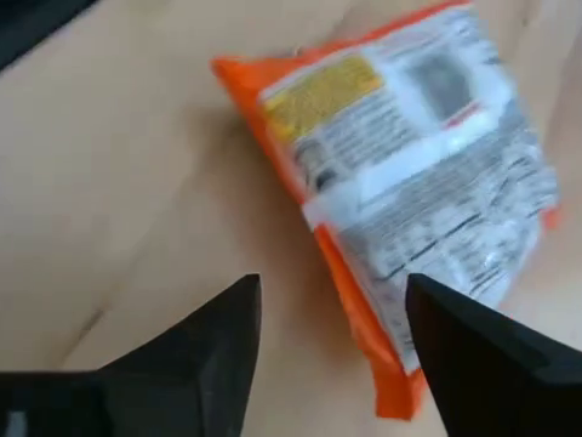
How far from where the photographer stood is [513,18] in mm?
234

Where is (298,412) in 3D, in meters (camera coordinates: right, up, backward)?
(0.003, -0.060, -0.120)

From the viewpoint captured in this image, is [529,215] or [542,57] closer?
[529,215]

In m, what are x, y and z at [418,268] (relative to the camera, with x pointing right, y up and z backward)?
(0.037, -0.015, -0.113)

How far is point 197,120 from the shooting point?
117 millimetres

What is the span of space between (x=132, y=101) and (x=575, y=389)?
11.3 cm

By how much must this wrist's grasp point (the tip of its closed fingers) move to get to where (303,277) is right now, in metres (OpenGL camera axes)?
(-0.009, 0.000, -0.019)

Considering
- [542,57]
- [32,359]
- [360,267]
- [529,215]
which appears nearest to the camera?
[32,359]

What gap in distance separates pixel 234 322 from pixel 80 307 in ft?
0.144

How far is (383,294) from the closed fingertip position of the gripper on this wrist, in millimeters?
13

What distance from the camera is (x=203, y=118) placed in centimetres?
11.8

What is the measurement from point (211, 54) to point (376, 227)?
0.241 feet

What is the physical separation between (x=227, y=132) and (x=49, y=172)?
49 mm

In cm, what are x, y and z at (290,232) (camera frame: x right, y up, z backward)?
(0.0, -0.5, -12.8)

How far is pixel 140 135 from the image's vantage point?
10.8 centimetres

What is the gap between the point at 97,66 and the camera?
105 mm

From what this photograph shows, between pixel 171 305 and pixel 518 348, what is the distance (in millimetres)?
81

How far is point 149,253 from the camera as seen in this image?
0.344 ft

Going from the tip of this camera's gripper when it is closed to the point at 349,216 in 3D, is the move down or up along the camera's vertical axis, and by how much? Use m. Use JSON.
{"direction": "up", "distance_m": 0.020}

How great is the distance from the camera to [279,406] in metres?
0.117

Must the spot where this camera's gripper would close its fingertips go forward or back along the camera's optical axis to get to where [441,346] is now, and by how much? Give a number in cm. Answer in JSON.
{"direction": "back", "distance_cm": 2.5}

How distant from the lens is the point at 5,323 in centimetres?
8.7

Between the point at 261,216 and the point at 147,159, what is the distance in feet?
0.121

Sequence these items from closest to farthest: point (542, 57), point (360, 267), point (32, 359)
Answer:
point (32, 359), point (360, 267), point (542, 57)

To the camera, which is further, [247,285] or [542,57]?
[542,57]

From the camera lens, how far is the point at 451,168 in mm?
124

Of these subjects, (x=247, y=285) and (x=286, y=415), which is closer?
(x=247, y=285)
